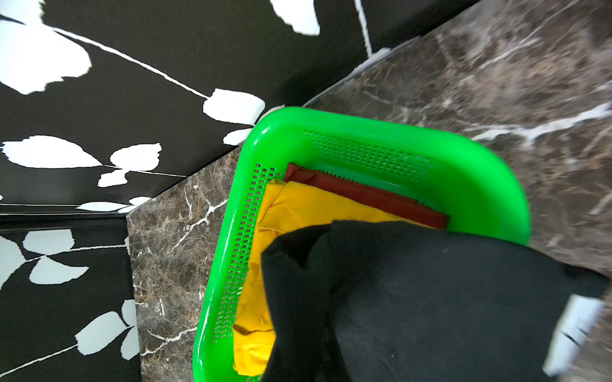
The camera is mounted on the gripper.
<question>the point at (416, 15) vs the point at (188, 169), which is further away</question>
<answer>the point at (188, 169)</answer>
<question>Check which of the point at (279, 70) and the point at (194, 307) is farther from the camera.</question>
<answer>the point at (194, 307)</answer>
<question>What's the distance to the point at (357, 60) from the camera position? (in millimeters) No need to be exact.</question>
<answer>278 millimeters</answer>
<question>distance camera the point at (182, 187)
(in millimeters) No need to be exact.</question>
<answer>478 millimeters</answer>
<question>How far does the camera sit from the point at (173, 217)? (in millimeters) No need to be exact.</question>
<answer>494 millimeters</answer>
